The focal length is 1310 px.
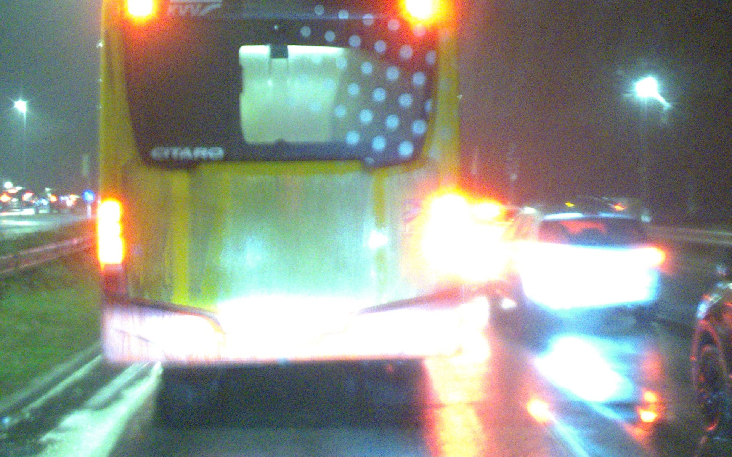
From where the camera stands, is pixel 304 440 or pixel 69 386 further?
pixel 69 386

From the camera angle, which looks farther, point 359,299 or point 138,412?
point 138,412

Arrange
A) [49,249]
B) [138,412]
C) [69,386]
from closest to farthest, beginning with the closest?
[138,412] → [69,386] → [49,249]

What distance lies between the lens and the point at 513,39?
169ft

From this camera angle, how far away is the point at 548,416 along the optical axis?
9385 millimetres

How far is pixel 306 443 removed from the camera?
333 inches

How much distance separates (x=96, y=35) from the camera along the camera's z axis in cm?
862

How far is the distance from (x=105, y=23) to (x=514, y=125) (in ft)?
144

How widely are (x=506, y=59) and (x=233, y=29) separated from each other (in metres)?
43.7

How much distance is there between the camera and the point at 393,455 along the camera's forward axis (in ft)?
27.5

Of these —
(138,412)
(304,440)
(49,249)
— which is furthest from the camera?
(49,249)

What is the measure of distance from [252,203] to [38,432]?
2.12 meters

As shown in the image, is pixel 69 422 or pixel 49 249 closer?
pixel 69 422

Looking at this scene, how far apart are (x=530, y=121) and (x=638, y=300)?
36.9 m

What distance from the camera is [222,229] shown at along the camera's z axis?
875 cm

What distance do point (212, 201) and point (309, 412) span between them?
1707 millimetres

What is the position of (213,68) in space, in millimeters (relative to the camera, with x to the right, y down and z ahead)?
(-1006, -1034, 8750)

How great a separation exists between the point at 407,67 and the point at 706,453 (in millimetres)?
3161

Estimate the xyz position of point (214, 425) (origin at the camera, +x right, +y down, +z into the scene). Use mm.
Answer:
(-1025, 1386, 9009)

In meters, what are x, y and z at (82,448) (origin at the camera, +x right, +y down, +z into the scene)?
(-1.76, 1.40, 8.17)

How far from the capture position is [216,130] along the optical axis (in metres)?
8.74

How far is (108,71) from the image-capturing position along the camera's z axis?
8.73 metres

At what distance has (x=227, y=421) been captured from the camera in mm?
9144
